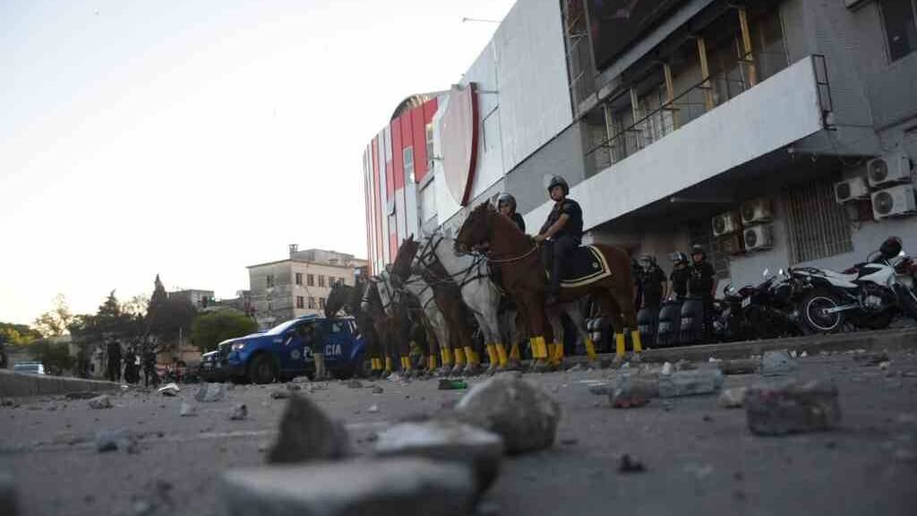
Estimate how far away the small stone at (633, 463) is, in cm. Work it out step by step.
Endpoints: (617, 468), (646, 468)
True span ≈ 8.7 cm
Apparent span = 646 - 617 = 29 px
Focal length ≈ 730 px
Depth = focal length · true span / apparent span = 730 · 8.7 / 29 = 219.0 cm
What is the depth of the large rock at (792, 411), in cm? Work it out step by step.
Endpoints: (745, 414), (840, 403)
True span ≈ 32.8 cm
Apparent span = √((840 - 745)² + (414 - 403)²) = 96 px
Depth = focal length · true span / apparent span = 730 · 32.8 / 96 = 249.4 cm
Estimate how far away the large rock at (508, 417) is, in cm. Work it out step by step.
Endpoints: (474, 384), (554, 442)
True span ≈ 34.8 cm
Apparent span = √((554 - 474)² + (442 - 384)²) = 99 px
Depth = focal length · true span / apparent span = 730 · 34.8 / 99 = 256.6 cm
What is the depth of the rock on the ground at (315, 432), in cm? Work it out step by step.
Endpoints: (268, 449), (353, 449)
True span ≈ 22.7 cm
Apparent span = 353 - 268 = 85 px
Depth = focal length · true span / apparent span = 730 · 22.7 / 85 = 195.0 cm
